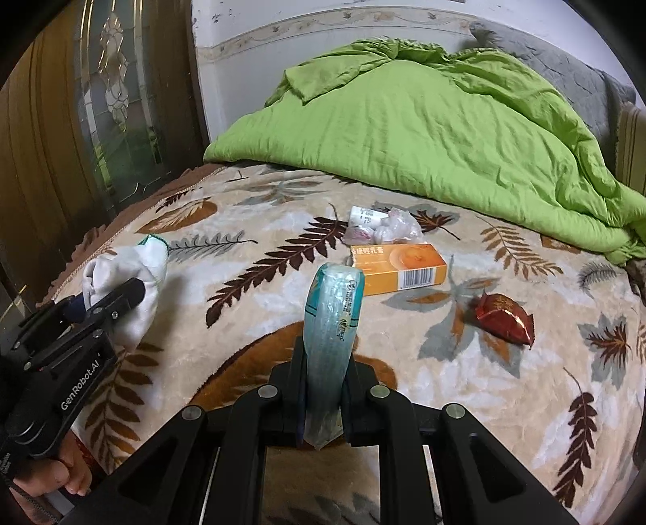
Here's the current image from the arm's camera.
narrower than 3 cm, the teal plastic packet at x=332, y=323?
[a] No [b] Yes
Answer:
[b]
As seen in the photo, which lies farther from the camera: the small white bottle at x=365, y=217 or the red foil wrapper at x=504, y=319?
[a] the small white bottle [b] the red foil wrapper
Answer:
[a]
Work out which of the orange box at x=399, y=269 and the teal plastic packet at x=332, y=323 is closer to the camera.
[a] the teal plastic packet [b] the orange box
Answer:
[a]
